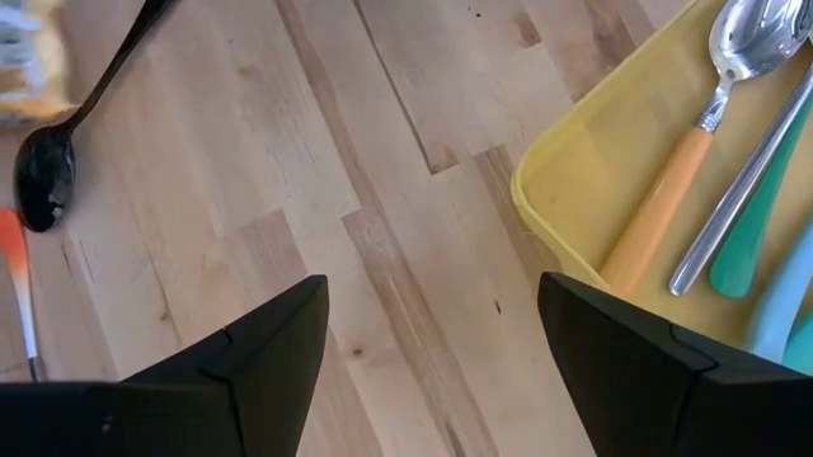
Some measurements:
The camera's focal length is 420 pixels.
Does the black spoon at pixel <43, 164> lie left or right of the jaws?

left

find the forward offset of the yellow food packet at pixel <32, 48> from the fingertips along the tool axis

about 16.2 cm

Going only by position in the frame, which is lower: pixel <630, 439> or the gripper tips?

pixel <630, 439>

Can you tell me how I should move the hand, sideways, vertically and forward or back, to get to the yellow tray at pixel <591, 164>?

9.1 cm to the right, 0.8 cm up and 12.7 cm forward

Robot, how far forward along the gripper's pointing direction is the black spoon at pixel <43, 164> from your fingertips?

about 14.9 cm

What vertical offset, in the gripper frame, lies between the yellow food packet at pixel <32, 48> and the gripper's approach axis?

6.8 cm up

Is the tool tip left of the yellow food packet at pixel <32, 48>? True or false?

false

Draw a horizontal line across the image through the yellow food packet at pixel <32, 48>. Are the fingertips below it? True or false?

true

